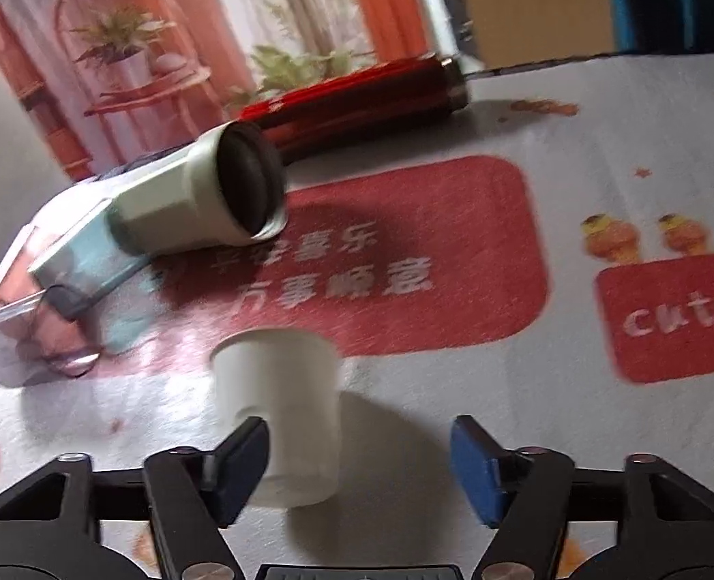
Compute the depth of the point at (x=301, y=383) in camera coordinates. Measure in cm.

18.3cm

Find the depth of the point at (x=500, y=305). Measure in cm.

26.4cm

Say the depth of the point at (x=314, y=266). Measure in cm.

33.5cm

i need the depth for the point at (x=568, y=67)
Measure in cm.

43.0cm

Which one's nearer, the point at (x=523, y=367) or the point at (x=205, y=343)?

The point at (x=523, y=367)

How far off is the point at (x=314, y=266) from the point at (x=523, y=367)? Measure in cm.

15.8cm

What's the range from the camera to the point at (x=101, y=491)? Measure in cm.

8.3cm

